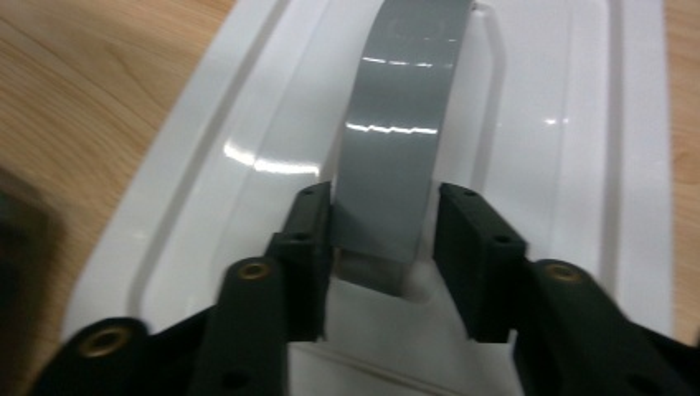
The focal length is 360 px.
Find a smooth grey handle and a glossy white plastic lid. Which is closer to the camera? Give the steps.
Smooth grey handle: pixel (405, 116), depth ~ 8.2 cm
Glossy white plastic lid: pixel (568, 124), depth ~ 13.9 cm
Comparison: 8.2 < 13.9
Closer to the camera: smooth grey handle
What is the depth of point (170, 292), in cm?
11.4
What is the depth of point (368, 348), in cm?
10.9
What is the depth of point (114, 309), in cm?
11.2
